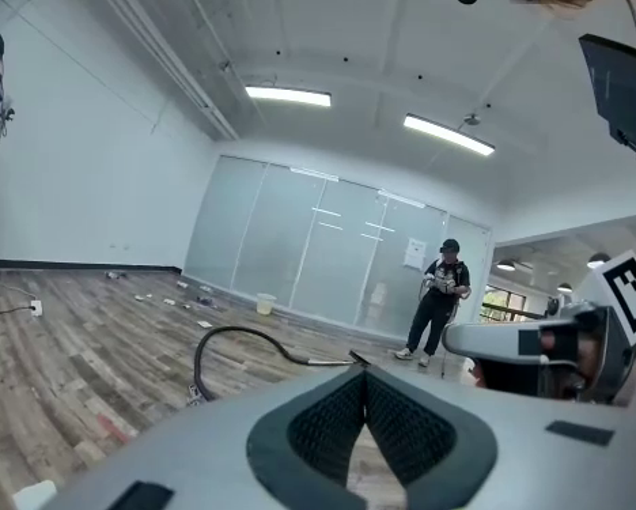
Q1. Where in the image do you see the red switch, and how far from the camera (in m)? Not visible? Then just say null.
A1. null

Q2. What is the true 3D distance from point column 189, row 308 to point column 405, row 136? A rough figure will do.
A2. Around 4.4 m

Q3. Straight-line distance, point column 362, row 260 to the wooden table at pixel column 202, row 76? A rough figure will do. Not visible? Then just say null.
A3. null

